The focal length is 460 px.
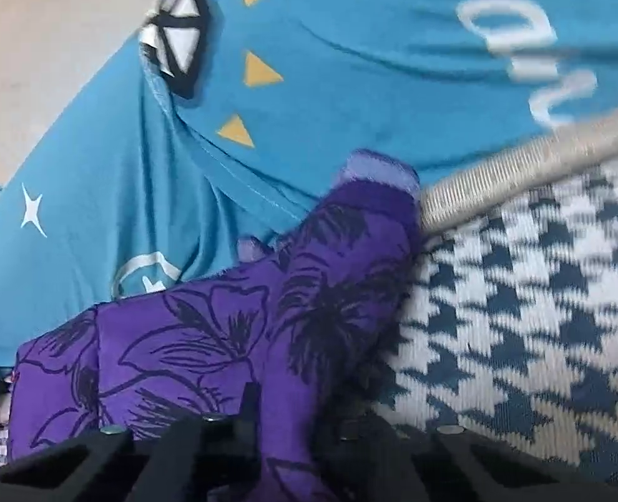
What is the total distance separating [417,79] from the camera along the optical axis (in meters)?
0.201

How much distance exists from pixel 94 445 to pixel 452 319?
0.132 m

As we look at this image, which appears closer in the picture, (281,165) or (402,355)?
(402,355)

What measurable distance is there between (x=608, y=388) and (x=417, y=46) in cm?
15.9

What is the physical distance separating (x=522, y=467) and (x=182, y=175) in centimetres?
24.0

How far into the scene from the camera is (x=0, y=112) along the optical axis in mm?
382

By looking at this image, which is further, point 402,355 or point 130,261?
point 130,261

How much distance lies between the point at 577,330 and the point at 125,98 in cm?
26.3

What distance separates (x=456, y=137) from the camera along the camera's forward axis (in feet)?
0.678

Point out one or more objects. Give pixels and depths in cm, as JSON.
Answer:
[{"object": "purple floral garment", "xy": [208, 328], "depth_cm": 19.6}]

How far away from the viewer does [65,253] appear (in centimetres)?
33.5

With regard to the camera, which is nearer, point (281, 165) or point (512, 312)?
point (512, 312)

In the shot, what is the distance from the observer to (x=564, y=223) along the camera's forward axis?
16.0cm

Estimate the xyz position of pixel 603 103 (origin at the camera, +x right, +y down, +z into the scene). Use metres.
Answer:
(0.135, -0.069, 0.174)

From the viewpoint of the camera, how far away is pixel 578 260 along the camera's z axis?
0.474 ft

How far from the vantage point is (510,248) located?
17.1 centimetres

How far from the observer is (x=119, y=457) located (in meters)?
0.075

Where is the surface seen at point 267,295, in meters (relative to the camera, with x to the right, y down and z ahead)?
(-0.018, 0.019, 0.199)
